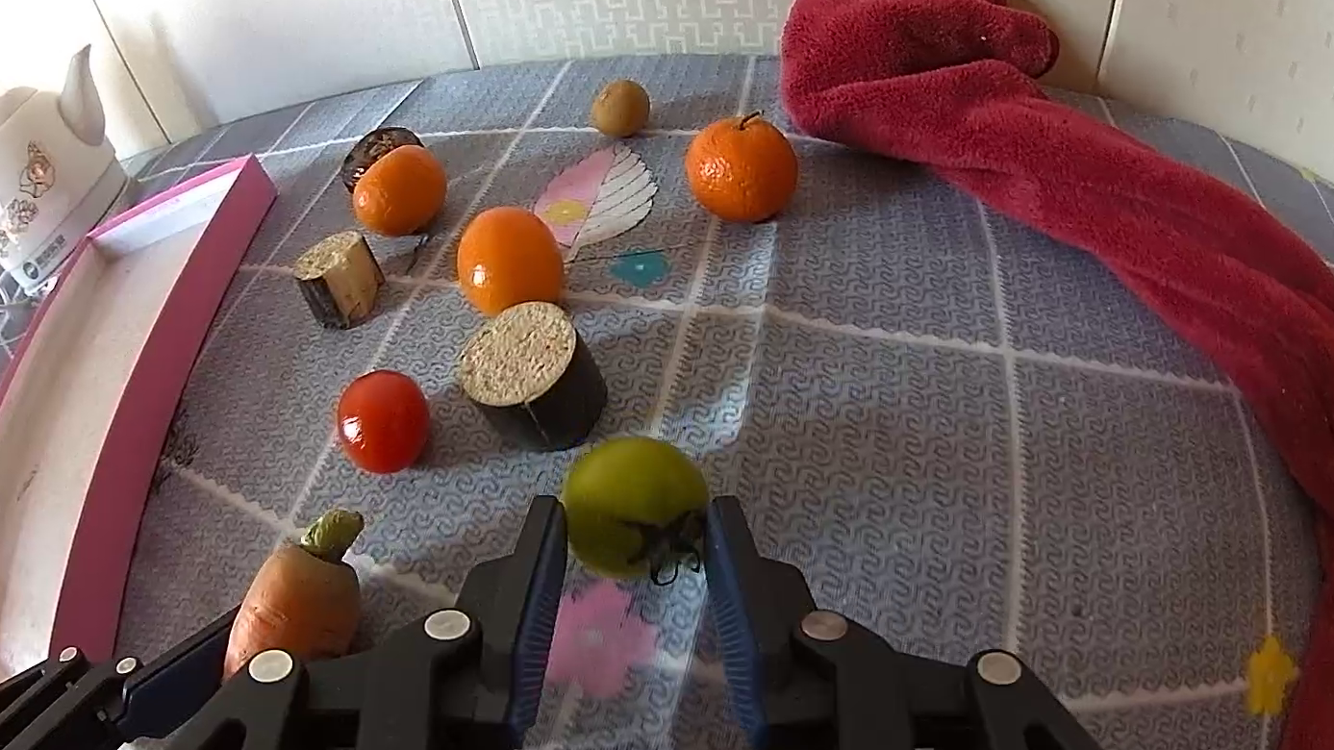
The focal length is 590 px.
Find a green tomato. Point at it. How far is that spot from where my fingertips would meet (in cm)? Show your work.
Where the fingertips would meet: pixel (638, 518), depth ≈ 12.9 cm
Green tomato: pixel (633, 497), depth ≈ 12.0 cm
Ahead = object depth - fingertip depth = 12.0 - 12.9 = -0.9 cm
Right of the fingertips ≈ -0.1 cm
Down from the fingertips ≈ -0.7 cm
Total distance = √(ahead² + right² + down²) = √((-0.9)² + (-0.1)² + (-0.7)²) = 1.1 cm
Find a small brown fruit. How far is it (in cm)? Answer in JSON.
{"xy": [622, 107], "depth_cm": 24.0}
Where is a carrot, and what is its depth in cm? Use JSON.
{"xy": [301, 601], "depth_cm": 11.7}
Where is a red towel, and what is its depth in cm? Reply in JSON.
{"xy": [911, 62], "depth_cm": 18.5}
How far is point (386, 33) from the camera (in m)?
0.328
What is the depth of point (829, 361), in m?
0.165
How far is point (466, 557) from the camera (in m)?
0.146
